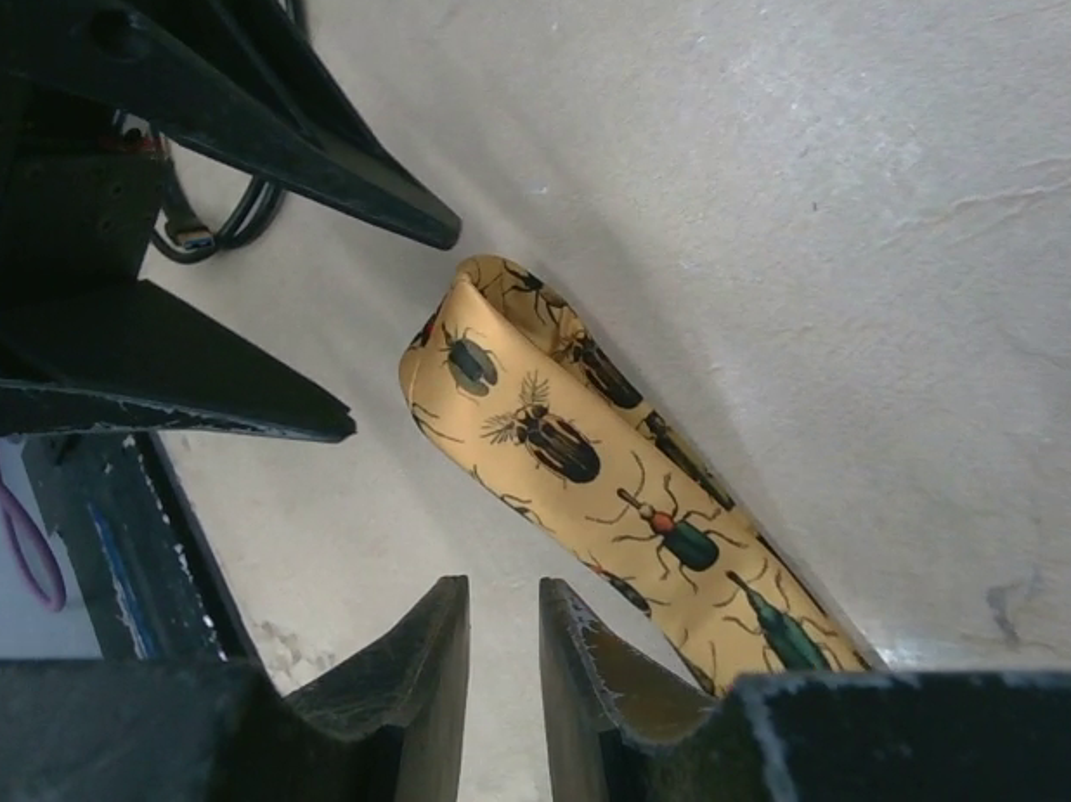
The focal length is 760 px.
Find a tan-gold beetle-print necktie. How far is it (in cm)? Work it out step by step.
Location: (525, 402)
Opposite edges: (574, 553), (686, 442)
Size in the image = sqrt((686 - 574)^2 + (553 - 442)^2) = 158 px
Actual size ≈ 4.0 cm
Distance from the camera = focal length * actual size / size in the image = 760 * 4.0 / 158 = 19.2 cm
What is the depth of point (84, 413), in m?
0.17
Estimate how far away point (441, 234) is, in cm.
17.5
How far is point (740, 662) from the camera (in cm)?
17.8
